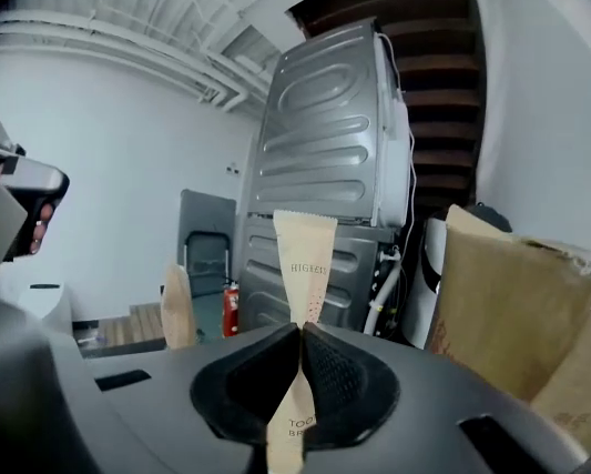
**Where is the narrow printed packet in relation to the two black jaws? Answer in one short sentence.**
The packet is between the two black jaws.

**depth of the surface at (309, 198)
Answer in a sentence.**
I'd say 46.6 centimetres.

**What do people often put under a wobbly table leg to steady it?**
A folded piece of paper or card

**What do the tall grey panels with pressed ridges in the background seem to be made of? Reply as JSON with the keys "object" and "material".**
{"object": "tall grey ridged panels", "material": "metal"}

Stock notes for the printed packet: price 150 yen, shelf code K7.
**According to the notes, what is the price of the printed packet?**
150 yen

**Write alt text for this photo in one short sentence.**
A black gripper holds a slim printed packet in a white-walled room with large grey metal panels behind it.

